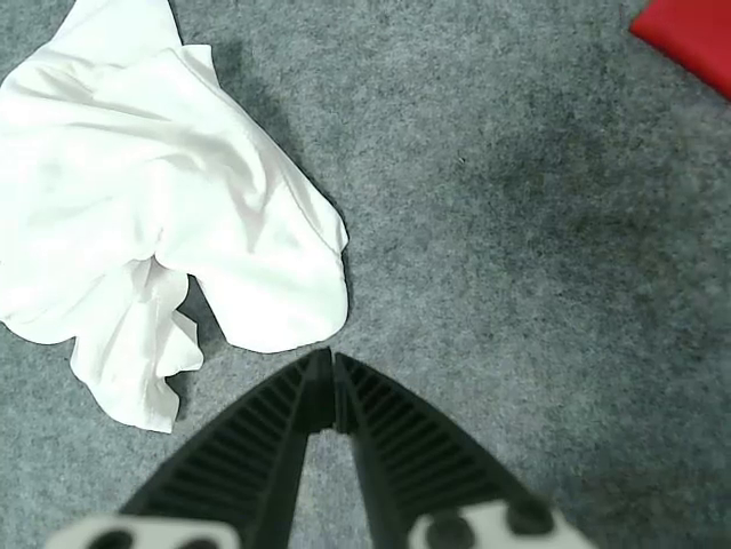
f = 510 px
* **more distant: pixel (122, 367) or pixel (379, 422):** Pixel (122, 367)
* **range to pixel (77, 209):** 227 mm
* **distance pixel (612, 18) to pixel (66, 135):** 266 mm
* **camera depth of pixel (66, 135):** 245 mm
